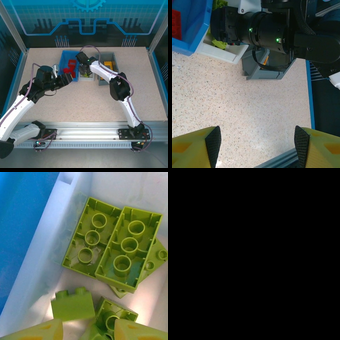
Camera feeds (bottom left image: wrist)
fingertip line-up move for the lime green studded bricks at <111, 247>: Right 20 mm and up 31 mm.
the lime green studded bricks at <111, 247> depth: 130 mm.
